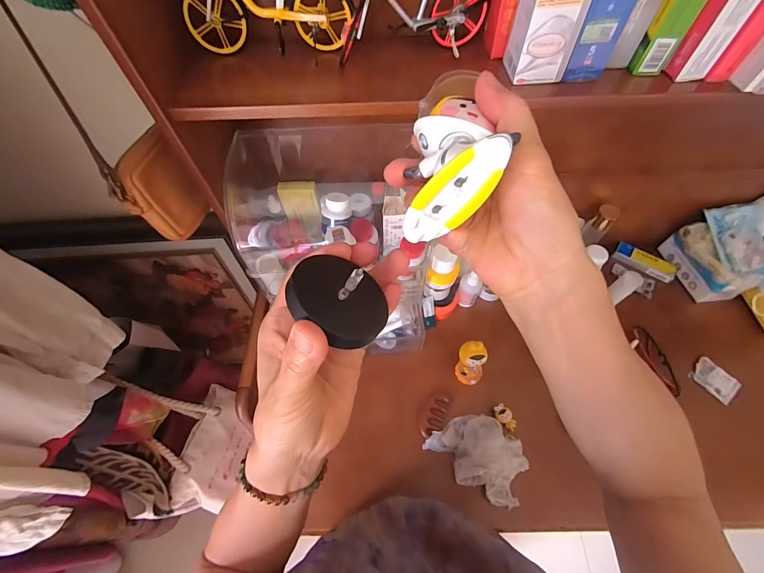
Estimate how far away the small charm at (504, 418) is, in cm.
61.8
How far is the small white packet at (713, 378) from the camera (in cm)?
65.7
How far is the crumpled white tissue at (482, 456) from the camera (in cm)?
58.1
